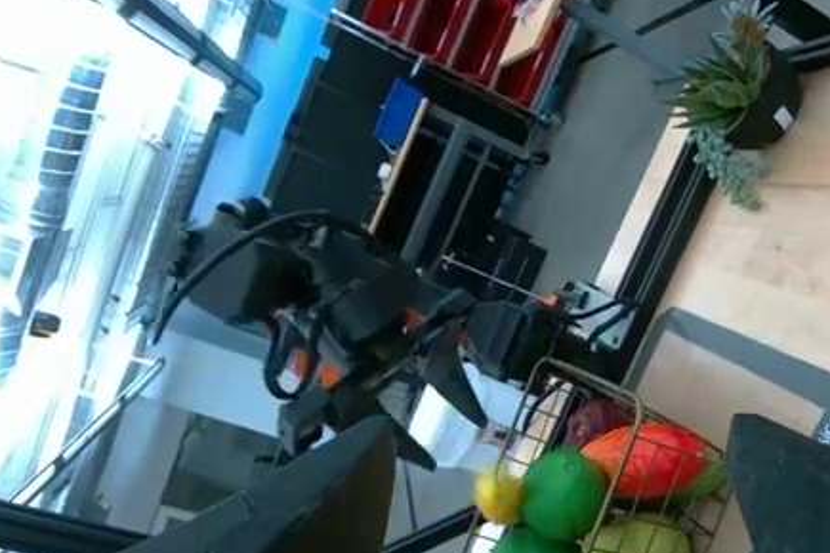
need width of the fruit near (563, 481)
In meters, please. Number only. 0.063
Say the depth of the fruit near (563, 481). In meters, please. Number only. 0.473
